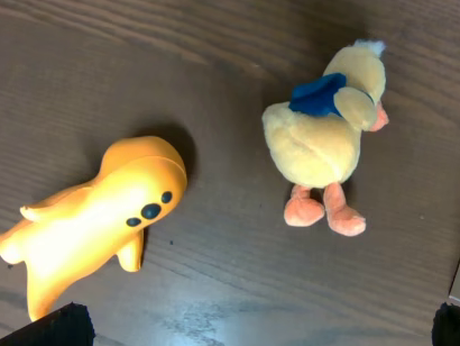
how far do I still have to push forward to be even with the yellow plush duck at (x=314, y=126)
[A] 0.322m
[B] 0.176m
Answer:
B
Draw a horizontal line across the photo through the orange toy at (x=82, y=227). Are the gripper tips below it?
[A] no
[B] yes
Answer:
B
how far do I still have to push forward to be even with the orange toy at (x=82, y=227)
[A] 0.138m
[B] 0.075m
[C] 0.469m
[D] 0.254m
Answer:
A
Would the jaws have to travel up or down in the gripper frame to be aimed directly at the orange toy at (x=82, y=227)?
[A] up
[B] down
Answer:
B
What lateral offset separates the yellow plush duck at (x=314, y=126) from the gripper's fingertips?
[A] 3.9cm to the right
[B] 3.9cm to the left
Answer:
A
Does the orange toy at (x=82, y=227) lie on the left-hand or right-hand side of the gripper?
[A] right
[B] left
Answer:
B
